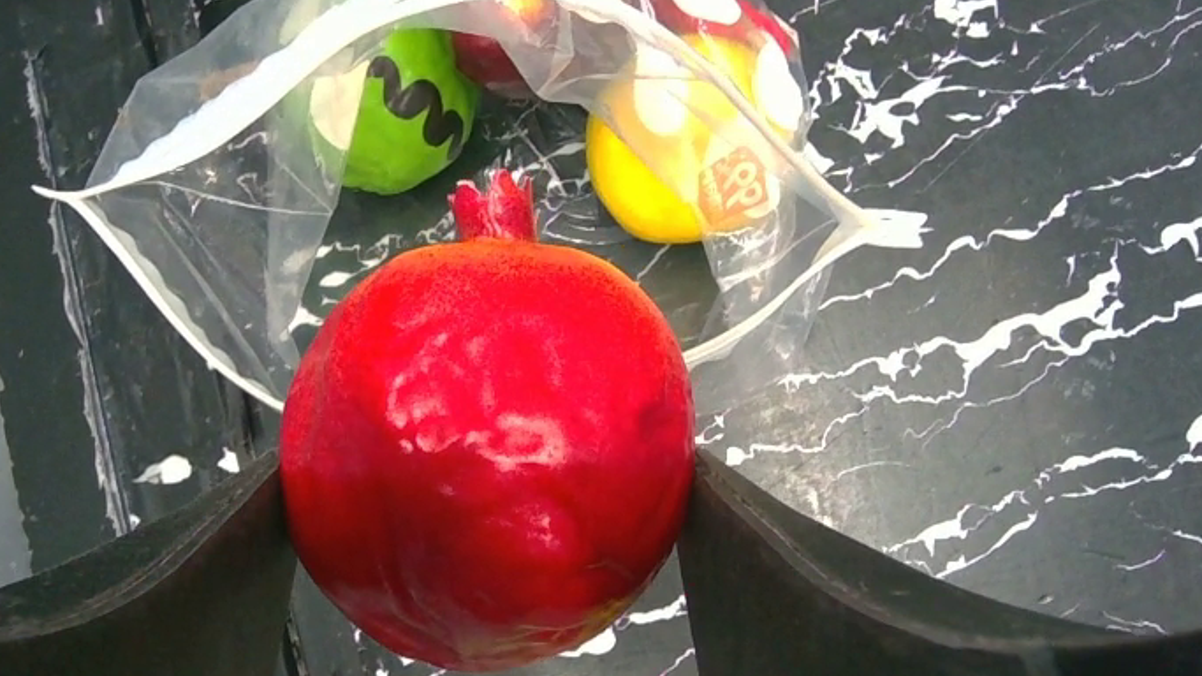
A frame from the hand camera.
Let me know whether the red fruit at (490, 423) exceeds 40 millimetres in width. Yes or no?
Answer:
yes
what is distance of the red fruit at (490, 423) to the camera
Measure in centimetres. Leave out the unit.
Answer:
10.5
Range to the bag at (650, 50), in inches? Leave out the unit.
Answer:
8.2
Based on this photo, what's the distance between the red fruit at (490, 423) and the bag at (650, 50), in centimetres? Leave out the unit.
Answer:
14.8
